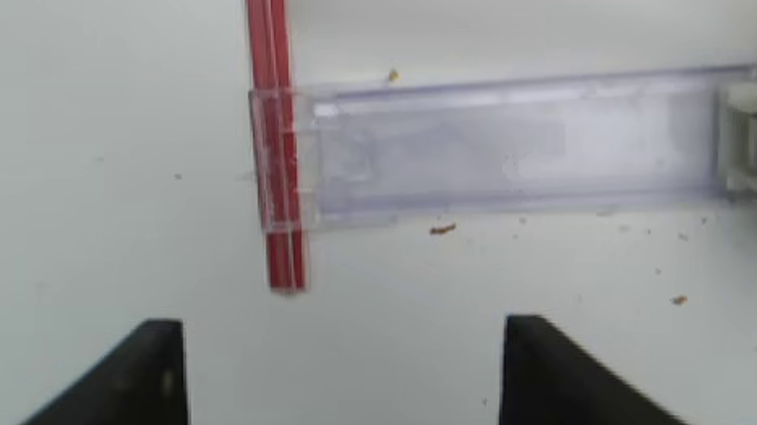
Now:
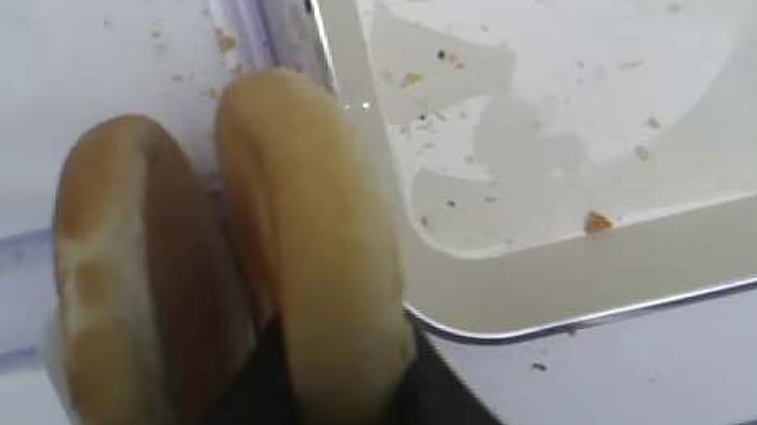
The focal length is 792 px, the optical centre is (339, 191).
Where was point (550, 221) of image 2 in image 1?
out of view
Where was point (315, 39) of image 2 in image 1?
out of view
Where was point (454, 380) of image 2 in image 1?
on the gripper
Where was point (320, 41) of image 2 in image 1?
out of view
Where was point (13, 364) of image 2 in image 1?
[586, 202]
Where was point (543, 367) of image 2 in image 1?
out of view
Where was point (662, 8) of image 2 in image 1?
out of view
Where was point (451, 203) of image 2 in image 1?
out of view
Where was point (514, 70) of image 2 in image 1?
out of view
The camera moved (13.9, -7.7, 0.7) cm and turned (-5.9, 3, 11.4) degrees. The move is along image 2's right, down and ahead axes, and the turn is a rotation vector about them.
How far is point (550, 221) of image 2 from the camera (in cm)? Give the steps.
Match in image 1: out of view, so can't triangulate
Depth by eye ≈ 20.0 cm
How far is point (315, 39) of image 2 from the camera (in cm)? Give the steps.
Match in image 1: out of view, so can't triangulate
Depth by eye ≈ 16.3 cm
